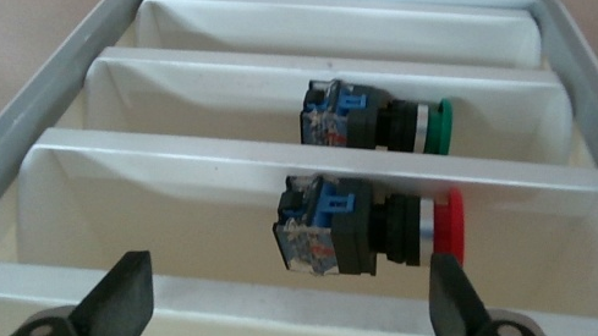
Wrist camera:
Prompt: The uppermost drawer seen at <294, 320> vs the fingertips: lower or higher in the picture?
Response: lower

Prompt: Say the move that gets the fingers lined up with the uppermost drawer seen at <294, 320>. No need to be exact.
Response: right by 0.00 meters / down by 0.01 meters

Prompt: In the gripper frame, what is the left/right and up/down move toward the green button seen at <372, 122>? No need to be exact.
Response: right by 0.04 meters / up by 0.04 meters

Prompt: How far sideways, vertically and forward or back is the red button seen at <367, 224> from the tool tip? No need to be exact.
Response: right by 0.03 meters / up by 0.01 meters / forward by 0.03 meters

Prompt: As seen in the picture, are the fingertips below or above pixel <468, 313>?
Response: above

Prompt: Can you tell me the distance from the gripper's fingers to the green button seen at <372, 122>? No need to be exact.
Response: 0.10 meters

